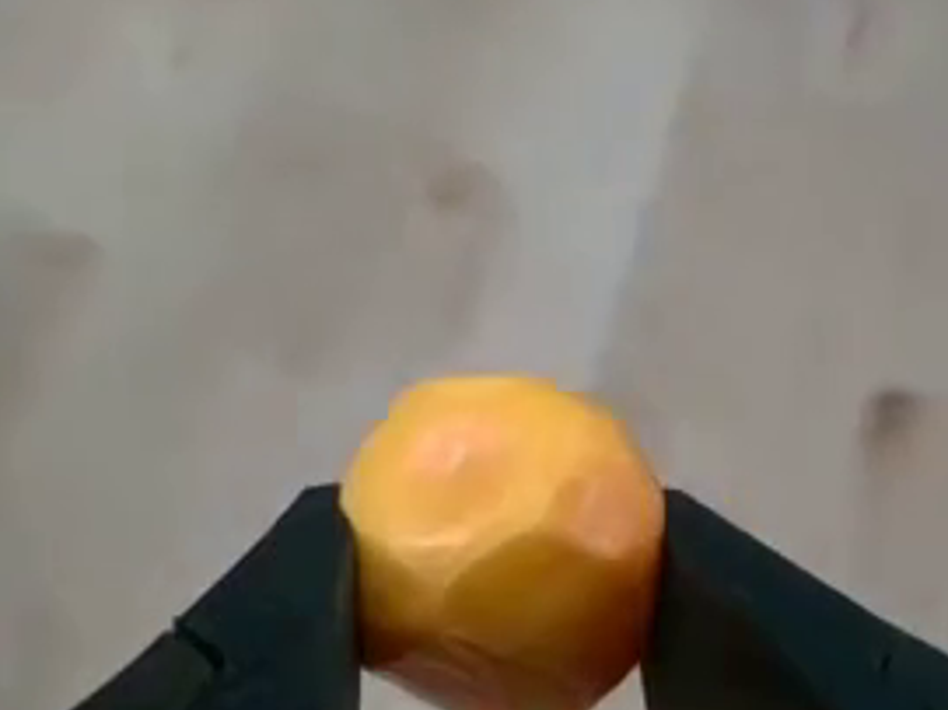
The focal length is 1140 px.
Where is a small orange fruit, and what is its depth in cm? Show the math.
Location: (501, 550)
Edges: (446, 708), (555, 390)
Span in pixels = √((555 - 446)² + (708 - 390)²) = 336 px
Actual span ≈ 2.9 cm
Distance = focal length · actual span / span in pixels = 1140 · 2.9 / 336 = 9.8 cm
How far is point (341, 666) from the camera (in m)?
0.073
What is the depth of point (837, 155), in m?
0.444
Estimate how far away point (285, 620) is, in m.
0.077
